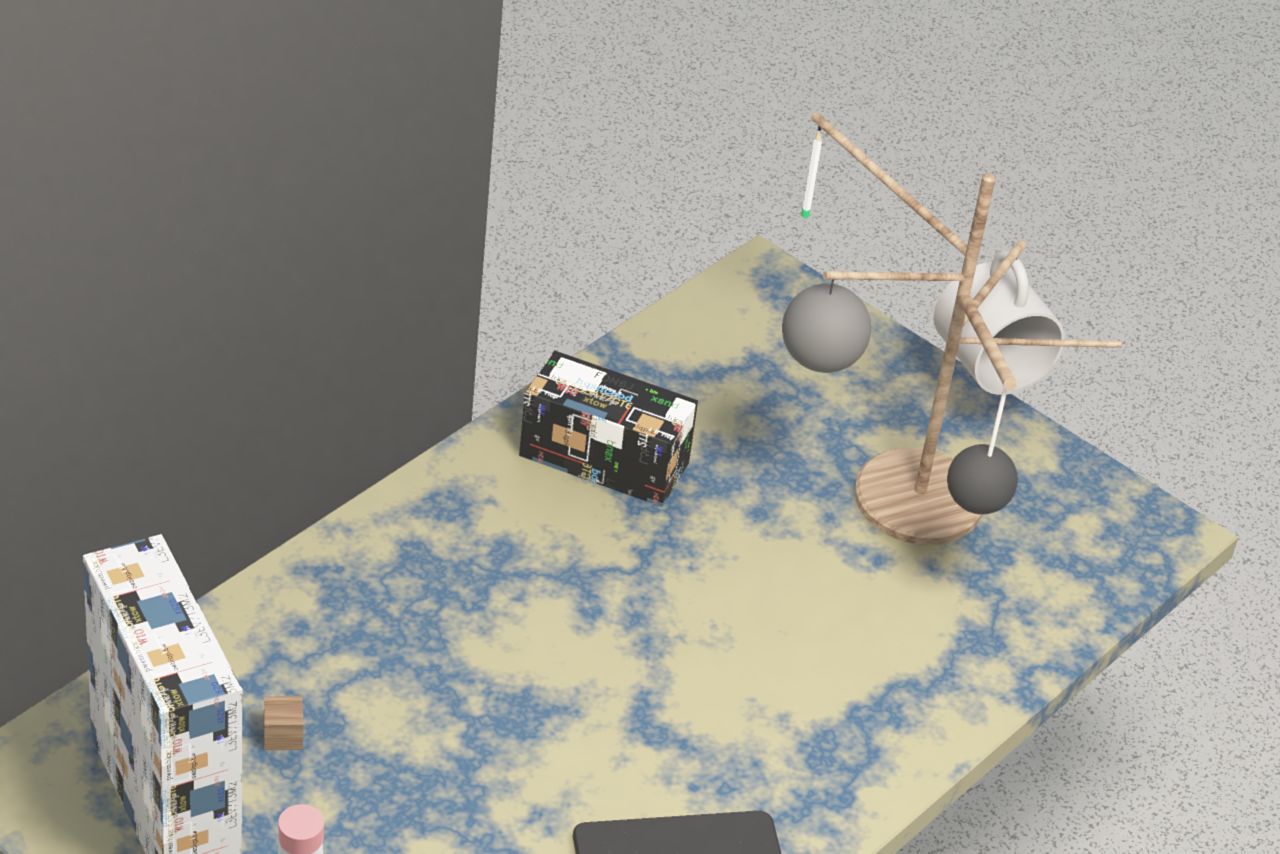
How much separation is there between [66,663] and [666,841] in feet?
3.073

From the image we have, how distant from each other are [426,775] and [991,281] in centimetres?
64.0

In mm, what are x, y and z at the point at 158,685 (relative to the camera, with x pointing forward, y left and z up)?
(2100, 340, -183)

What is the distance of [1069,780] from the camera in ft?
10.501

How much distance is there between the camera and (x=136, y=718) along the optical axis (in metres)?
2.158

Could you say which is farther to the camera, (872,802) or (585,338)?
(585,338)

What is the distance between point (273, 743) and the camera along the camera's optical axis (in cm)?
232.7

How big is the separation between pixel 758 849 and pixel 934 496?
43.5cm

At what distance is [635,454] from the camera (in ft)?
8.356

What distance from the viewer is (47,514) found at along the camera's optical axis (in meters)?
2.850

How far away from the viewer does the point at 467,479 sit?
8.457 feet

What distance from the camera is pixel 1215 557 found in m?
2.596

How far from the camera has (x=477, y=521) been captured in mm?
2541

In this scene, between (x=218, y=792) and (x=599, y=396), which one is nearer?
(x=218, y=792)

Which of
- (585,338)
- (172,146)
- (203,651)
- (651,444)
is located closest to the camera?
(203,651)

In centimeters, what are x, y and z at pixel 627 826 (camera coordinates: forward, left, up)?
(229.9, 1.0, -30.9)

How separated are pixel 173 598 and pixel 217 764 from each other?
4.91 inches
